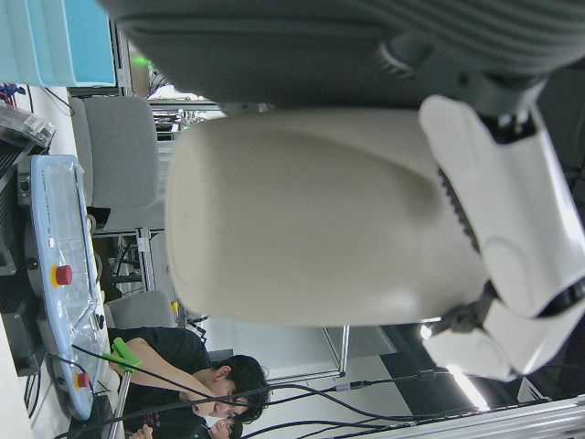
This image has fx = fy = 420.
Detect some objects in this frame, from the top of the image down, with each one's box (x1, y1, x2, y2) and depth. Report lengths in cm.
1. light blue plastic bin: [0, 0, 116, 87], 40.8 cm
2. gray office chair: [70, 97, 159, 208], 162.6 cm
3. light blue control panel: [17, 155, 109, 420], 60.8 cm

